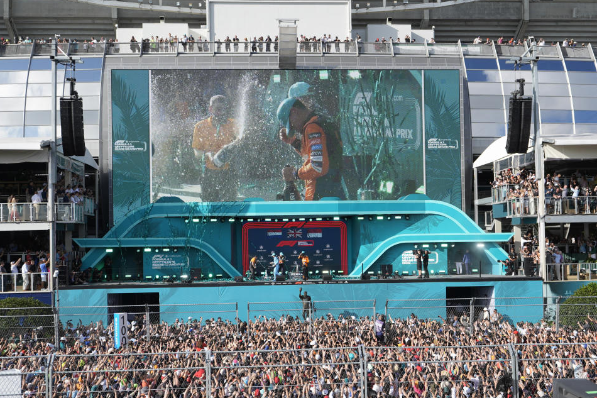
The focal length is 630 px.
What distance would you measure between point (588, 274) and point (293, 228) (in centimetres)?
1471

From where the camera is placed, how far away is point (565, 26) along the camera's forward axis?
56390mm

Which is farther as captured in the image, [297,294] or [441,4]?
[441,4]

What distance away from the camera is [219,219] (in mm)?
34254

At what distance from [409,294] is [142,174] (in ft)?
53.2

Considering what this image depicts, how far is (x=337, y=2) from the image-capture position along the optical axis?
145 feet

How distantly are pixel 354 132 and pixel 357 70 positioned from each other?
3.58 metres

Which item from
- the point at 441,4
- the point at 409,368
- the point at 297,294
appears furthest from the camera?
the point at 441,4

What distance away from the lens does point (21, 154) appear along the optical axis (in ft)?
95.1

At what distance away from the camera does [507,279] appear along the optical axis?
29270mm

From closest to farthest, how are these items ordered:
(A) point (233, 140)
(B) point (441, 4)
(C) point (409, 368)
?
(C) point (409, 368), (A) point (233, 140), (B) point (441, 4)

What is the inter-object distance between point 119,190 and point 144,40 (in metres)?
11.0

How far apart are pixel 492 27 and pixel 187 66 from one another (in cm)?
3065

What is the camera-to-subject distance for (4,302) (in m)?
25.1

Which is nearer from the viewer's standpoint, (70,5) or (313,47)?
(313,47)

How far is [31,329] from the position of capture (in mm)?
22382

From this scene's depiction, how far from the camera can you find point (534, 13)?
5558cm

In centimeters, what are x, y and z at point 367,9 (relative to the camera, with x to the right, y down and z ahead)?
(562, -1550, 5141)

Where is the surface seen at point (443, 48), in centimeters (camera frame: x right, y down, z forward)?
(958, -990, 4146)

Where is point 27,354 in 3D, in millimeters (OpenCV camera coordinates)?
(-7508, 4308, 17474)

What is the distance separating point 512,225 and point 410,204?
5785 millimetres

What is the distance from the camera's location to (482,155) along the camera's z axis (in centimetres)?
3743
